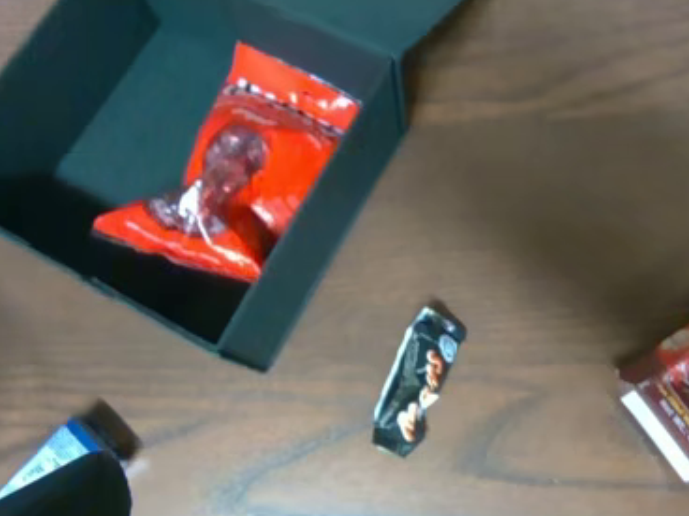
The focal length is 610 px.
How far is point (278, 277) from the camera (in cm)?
31.3
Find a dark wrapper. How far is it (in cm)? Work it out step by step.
Position in the image: (437, 335)
Edge pixels: (389, 449), (443, 315)
Size in the image = √((443 - 389)² + (449 - 315)²) = 144 px
Physical size ≈ 8.1 cm
Distance = focal length × physical size / size in the image = 610 × 8.1 / 144 = 34.3 cm
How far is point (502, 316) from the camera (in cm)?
36.6
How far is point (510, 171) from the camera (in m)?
0.391
